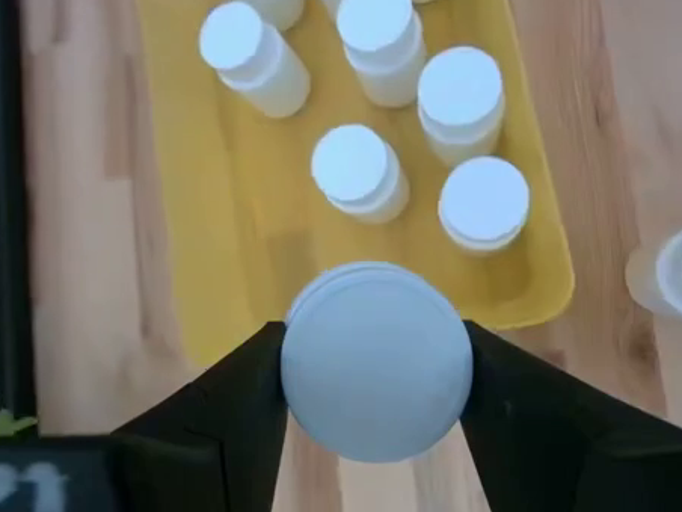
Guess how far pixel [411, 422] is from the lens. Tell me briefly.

About 8.7 centimeters.

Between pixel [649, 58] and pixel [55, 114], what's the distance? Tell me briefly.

Looks like 39.2 centimeters.

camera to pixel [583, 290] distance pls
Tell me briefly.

Approximately 25.9 centimeters.

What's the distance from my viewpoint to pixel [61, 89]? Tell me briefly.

Roughly 36.3 centimeters.

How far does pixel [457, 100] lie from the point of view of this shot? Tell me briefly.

The camera is 21.1 centimeters from pixel [457, 100].

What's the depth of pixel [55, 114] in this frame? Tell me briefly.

It's 36.2 centimeters away.

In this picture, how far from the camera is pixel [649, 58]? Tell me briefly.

Looks like 25.8 centimeters.

